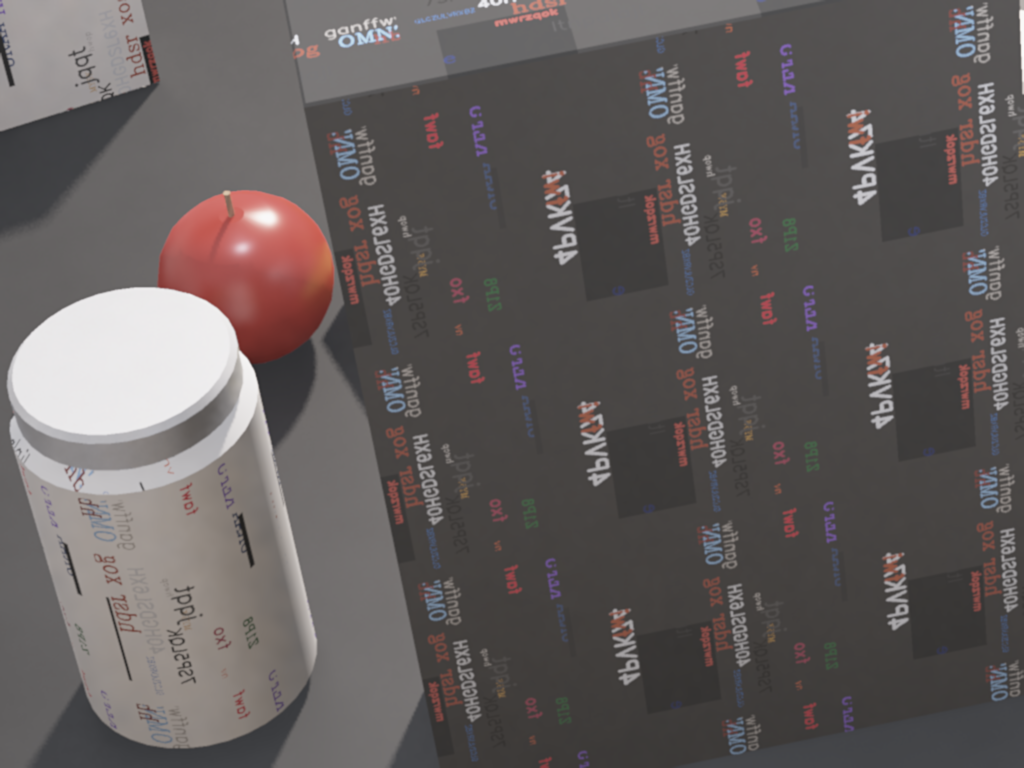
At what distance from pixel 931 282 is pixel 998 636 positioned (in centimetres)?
14.9

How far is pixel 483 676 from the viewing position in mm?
1093

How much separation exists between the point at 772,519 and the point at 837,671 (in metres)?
0.07

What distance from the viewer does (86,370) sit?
109.8 cm

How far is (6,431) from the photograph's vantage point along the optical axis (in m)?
1.30

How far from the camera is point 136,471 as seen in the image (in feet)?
3.56

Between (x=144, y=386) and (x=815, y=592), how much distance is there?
21.3 centimetres

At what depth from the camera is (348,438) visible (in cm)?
127.0

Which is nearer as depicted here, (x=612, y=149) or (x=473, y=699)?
(x=612, y=149)

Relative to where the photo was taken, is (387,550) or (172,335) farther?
(387,550)

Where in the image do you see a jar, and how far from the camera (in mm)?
(161,516), 1092 mm

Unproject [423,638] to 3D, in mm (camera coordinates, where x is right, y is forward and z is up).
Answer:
(-27, 1079, -77)

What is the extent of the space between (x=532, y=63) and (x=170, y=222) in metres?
0.45

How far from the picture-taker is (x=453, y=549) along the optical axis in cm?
105.7

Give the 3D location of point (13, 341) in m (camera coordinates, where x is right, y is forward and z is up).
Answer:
(-0.185, 1.333, 0.016)

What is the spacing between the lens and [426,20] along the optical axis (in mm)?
967

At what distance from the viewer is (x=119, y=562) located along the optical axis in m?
1.10
